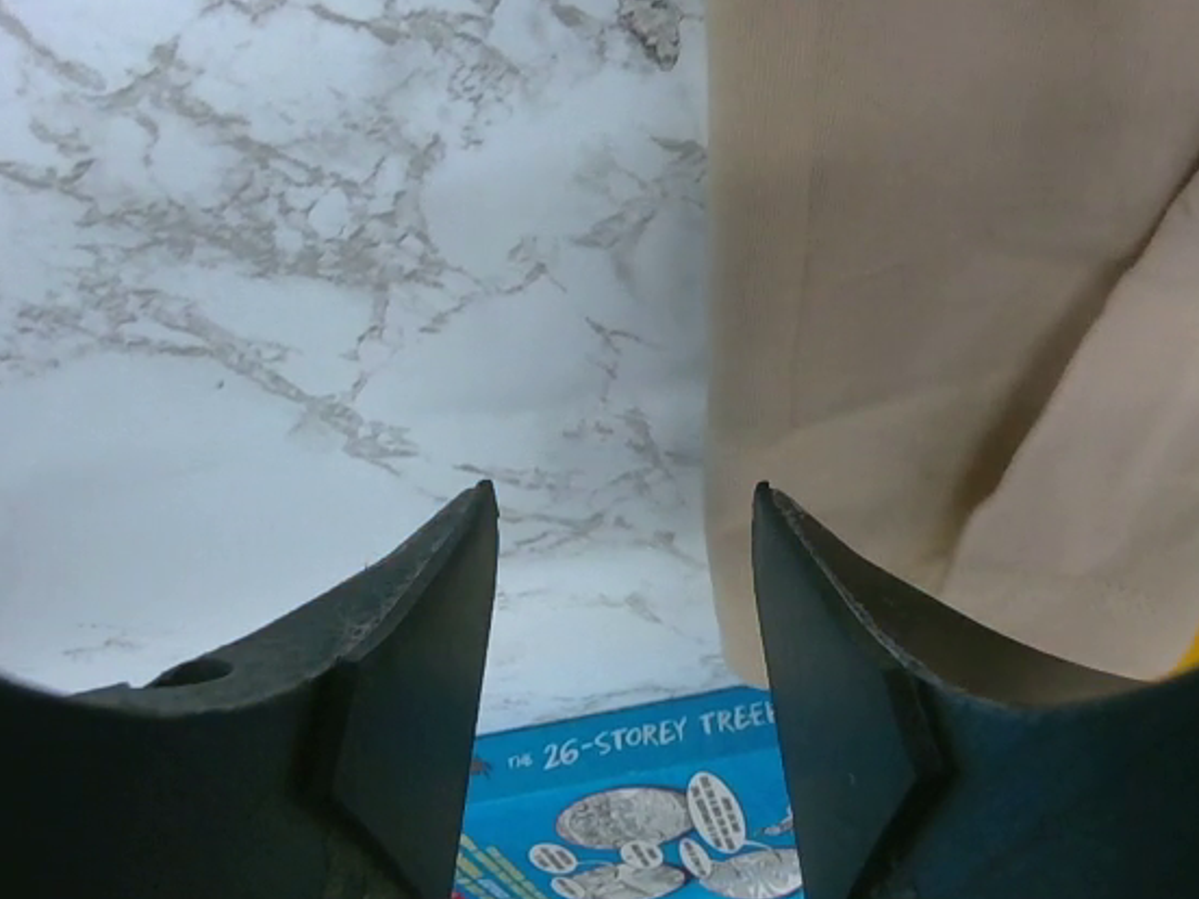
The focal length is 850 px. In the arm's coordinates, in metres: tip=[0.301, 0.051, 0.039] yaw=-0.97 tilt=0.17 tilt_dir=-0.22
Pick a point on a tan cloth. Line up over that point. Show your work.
Tan cloth: pixel (1021, 181)
Going straight down, the gripper lands at: (605, 398)
Error right in the picture ~ 0.071 m
Error up in the picture ~ 0.046 m
Picture right, in the arm's axes = (cos(yaw), sin(yaw)) = (cos(-0.97), sin(-0.97)) = (0.565, -0.825)
Picture up, in the arm's axes = (-sin(yaw), cos(yaw)) = (0.825, 0.565)
Move = error right * picture right + error up * picture up = 0.071 * (0.565, -0.825) + 0.046 * (0.825, 0.565) = (0.078, -0.033) m
New position = tip + move = (0.301, 0.051) + (0.078, -0.033) = (0.379, 0.018) m
Length of the move = sqrt(0.078**2 + (-0.033)**2) = 0.085 m
Lined up already (within 0.02 m)? 0.085 >= 0.02, so no
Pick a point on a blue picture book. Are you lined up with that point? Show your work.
Blue picture book: pixel (650, 806)
Going straight down, the gripper lands at: (605, 398)
Error right in the picture ~ 0.009 m
Error up in the picture ~ -0.157 m
Picture right, in the arm's axes = (cos(yaw), sin(yaw)) = (cos(-0.97), sin(-0.97)) = (0.565, -0.825)
Picture up, in the arm's axes = (-sin(yaw), cos(yaw)) = (0.825, 0.565)
Move = error right * picture right + error up * picture up = 0.009 * (0.565, -0.825) + (-0.157) * (0.825, 0.565) = (-0.124, -0.096) m
New position = tip + move = (0.301, 0.051) + (-0.124, -0.096) = (0.177, -0.045) m
Length of the move = sqrt((-0.124)**2 + (-0.096)**2) = 0.157 m
Lined up (within 0.02 m)? 0.157 >= 0.02, so no
